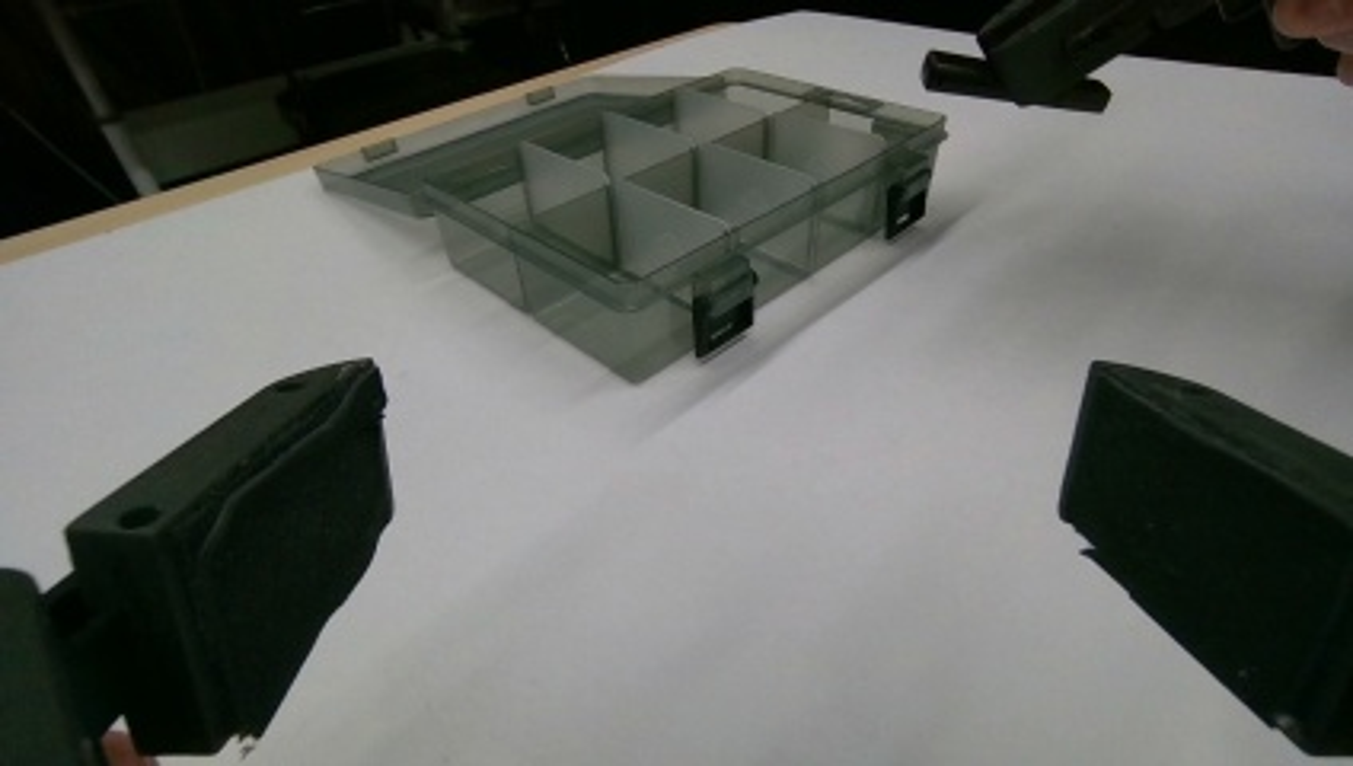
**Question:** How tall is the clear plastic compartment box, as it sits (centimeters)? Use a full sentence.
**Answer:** The clear plastic compartment box rises 4.6 cm from the table.

